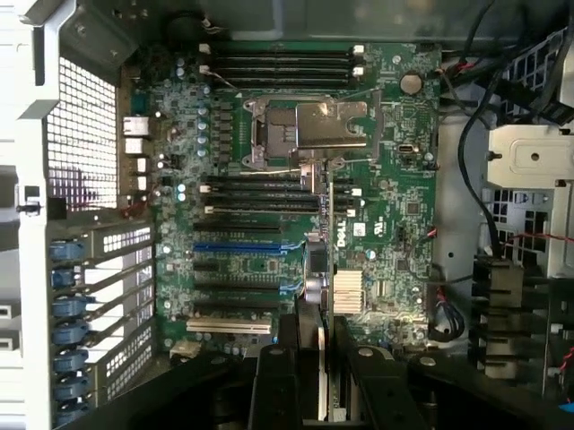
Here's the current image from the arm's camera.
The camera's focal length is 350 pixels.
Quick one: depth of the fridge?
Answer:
not in frame
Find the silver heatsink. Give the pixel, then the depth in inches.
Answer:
349,290, 13.9 inches
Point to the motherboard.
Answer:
395,225
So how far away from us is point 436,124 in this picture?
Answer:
roughly 13.4 inches
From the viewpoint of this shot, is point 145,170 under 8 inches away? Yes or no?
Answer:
no
